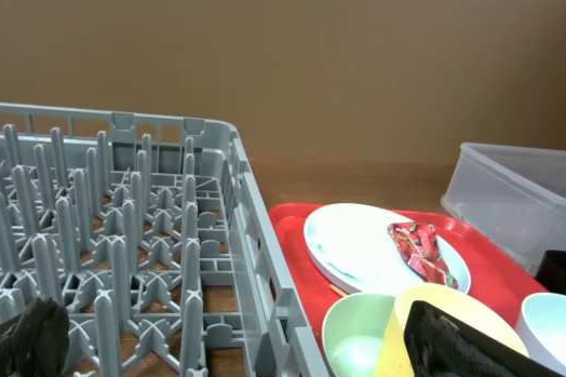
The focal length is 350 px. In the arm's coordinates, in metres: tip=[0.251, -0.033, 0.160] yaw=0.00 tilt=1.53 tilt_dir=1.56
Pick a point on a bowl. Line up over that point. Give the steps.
Bowl: at (550, 322)
Spot straight below the gripper: below the image
Gap right in the image: about 0.314 m
Gap up in the image: about 0.159 m
Image right, in the arm's axes = (cos(yaw), sin(yaw)) = (cos(0.00), sin(0.00)) = (1.000, 0.000)
Image up, in the arm's axes = (-sin(yaw), cos(yaw)) = (0.000, 1.000)
Move = gap right * image right + gap up * image up = 0.314 * (1.000, 0.000) + 0.159 * (0.000, 1.000) = (0.314, 0.159) m
Goal = tip + move = (0.251, -0.033) + (0.314, 0.159) = (0.565, 0.126) m
Distance to move = sqrt(0.314^2 + 0.159^2) = 0.352 m
Lined up before the move (within 0.02 m)? 0.352 >= 0.02, so no
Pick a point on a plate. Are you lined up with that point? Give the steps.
Plate: at (350, 244)
Spot straight below the gripper: below the image
Gap right in the image: about 0.161 m
Gap up in the image: about 0.279 m
Image right, in the arm's axes = (cos(yaw), sin(yaw)) = (cos(0.00), sin(0.00)) = (1.000, 0.000)
Image up, in the arm's axes = (-sin(yaw), cos(yaw)) = (0.000, 1.000)
Move = gap right * image right + gap up * image up = 0.161 * (1.000, 0.000) + 0.279 * (0.000, 1.000) = (0.161, 0.279) m
Goal = tip + move = (0.251, -0.033) + (0.161, 0.279) = (0.412, 0.246) m
Distance to move = sqrt(0.161^2 + 0.279^2) = 0.322 m
Lined up (within 0.02 m)? 0.322 >= 0.02, so no
